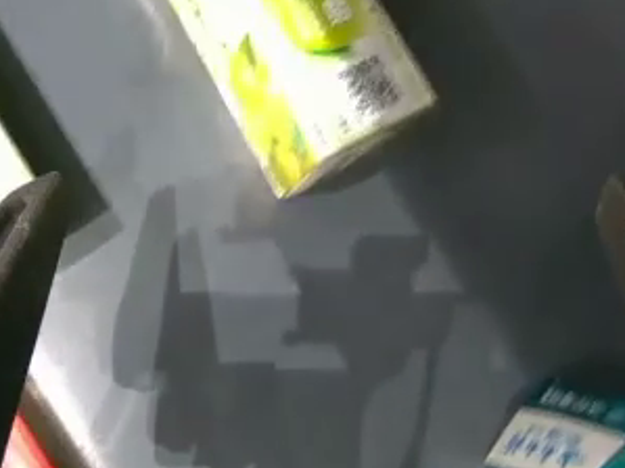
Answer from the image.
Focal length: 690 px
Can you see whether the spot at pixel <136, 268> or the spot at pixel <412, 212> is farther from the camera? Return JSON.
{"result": "spot at pixel <412, 212>"}
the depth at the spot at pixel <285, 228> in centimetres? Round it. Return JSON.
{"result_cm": 22}
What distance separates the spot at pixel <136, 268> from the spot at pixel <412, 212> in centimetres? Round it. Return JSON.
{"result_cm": 10}
